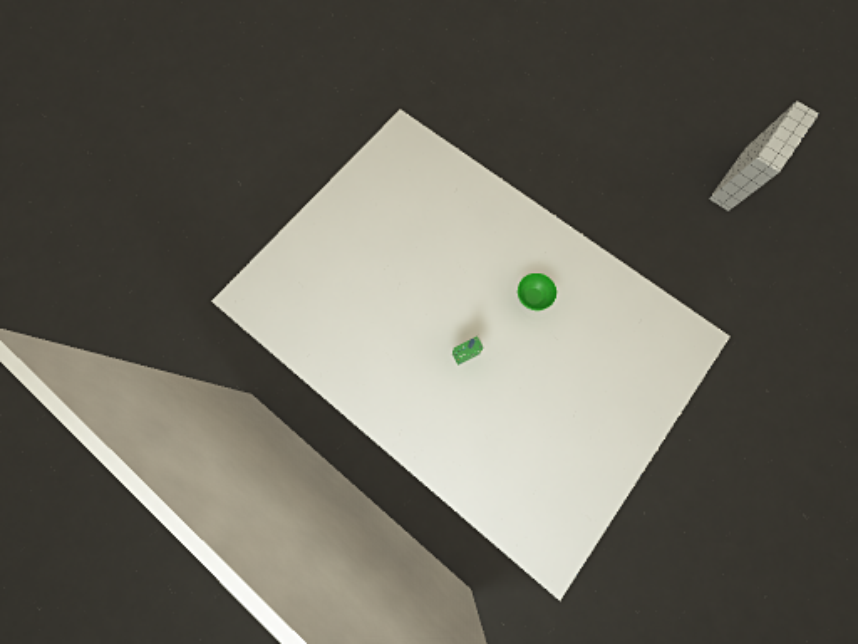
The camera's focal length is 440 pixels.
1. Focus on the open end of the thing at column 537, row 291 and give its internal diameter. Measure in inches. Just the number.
3.6
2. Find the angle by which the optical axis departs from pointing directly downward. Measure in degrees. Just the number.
15
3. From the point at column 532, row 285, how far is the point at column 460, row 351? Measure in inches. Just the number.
10.7
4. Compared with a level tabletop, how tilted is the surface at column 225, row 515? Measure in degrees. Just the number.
90
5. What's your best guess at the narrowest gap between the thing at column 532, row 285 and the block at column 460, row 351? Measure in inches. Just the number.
5.8
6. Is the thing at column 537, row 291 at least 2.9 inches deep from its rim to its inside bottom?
No.
